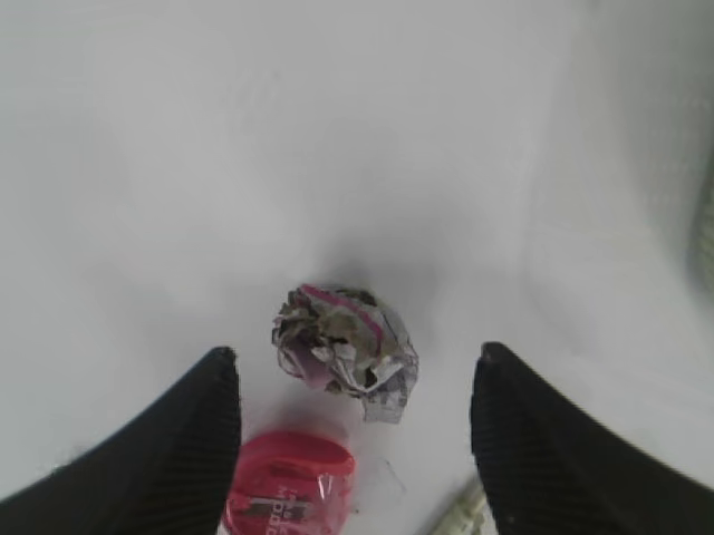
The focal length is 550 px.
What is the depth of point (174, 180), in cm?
17.2
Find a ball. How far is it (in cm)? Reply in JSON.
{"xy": [347, 351], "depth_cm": 15.4}
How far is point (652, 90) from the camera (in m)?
0.17
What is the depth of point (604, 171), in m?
0.18
